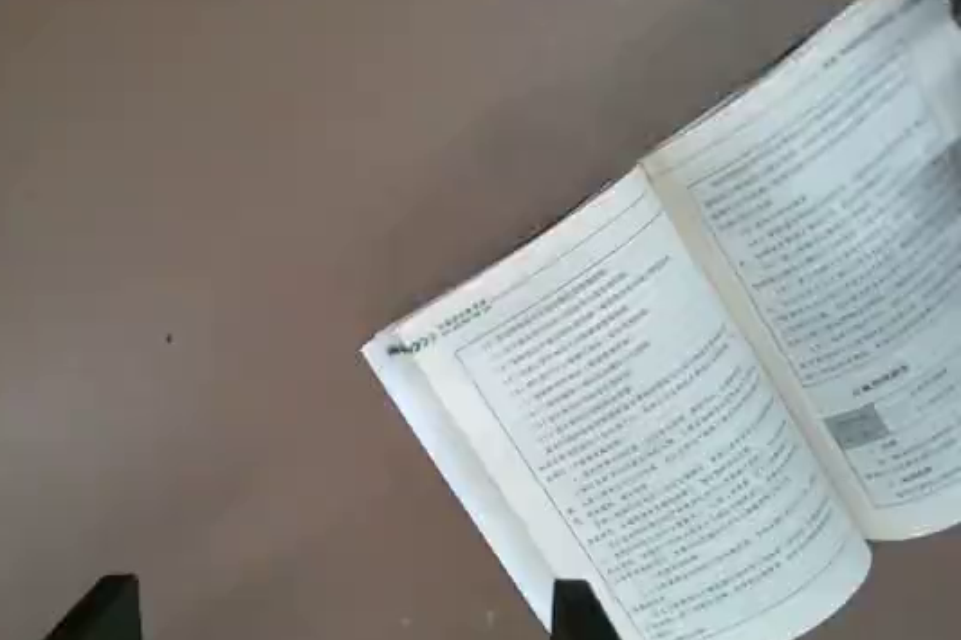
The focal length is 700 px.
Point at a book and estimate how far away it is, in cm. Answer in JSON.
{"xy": [678, 406], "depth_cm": 32.6}
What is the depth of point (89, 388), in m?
0.35
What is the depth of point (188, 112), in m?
0.34
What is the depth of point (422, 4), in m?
0.33
